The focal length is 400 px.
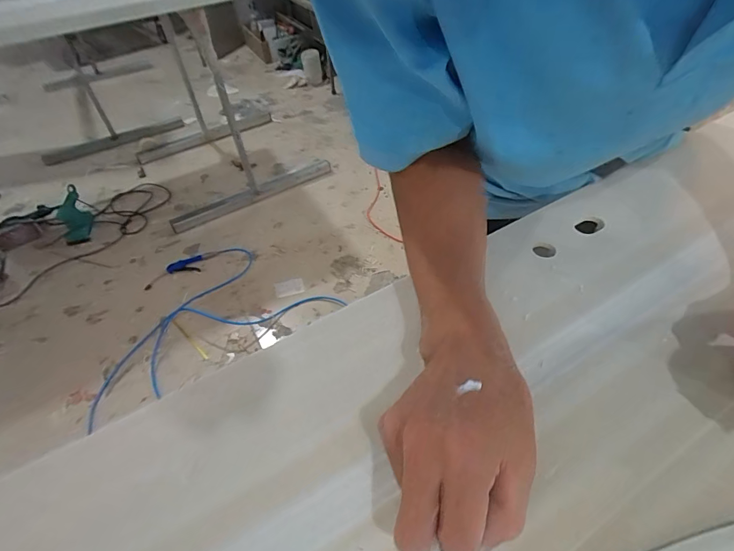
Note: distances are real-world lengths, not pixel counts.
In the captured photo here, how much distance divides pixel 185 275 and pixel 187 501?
143.3 centimetres

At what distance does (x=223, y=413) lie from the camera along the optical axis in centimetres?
28.9

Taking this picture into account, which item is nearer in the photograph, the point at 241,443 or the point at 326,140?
the point at 241,443

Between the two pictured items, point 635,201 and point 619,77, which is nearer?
point 619,77

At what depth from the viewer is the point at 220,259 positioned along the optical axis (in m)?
1.60

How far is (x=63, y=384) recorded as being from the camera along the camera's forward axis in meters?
1.28

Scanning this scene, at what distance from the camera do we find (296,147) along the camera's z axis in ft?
7.20

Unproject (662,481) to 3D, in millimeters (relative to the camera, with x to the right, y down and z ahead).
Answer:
(180, 125, 240)

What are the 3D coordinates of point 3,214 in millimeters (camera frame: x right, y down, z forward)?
(-1650, -279, 1795)

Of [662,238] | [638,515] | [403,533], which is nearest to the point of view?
[403,533]

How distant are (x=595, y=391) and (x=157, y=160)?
7.536 feet

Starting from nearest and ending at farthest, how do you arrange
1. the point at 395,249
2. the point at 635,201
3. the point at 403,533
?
the point at 403,533, the point at 635,201, the point at 395,249

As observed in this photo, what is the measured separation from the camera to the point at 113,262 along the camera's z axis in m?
1.65

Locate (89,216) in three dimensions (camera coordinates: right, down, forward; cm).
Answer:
(-124.4, -26.3, 177.3)

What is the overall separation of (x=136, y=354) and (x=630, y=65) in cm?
150.4

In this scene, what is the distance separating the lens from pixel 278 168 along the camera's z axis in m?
2.01

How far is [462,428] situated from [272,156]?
2.13m

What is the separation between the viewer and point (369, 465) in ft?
0.84

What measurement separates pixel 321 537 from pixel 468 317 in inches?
6.26

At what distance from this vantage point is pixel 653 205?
415mm

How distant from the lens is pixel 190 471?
0.26 m

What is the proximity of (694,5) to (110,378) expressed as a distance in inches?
61.35
